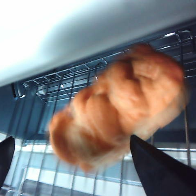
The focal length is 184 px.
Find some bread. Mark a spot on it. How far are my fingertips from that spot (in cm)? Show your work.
Where the fingertips would meet: pixel (73, 141), depth ≈ 12.3 cm
Bread: pixel (122, 110), depth ≈ 12.4 cm
Forward = object depth − fingertip depth = 12.4 − 12.3 = 0.1 cm
Right of the fingertips ≈ 3.3 cm
Down from the fingertips ≈ -2.1 cm
Distance = √(forward² + right² + down²) = √(0.1² + 3.3² + (-2.1)²) = 3.9 cm
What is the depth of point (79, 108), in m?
0.135
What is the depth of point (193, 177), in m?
0.073
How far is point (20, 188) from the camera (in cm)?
32.4
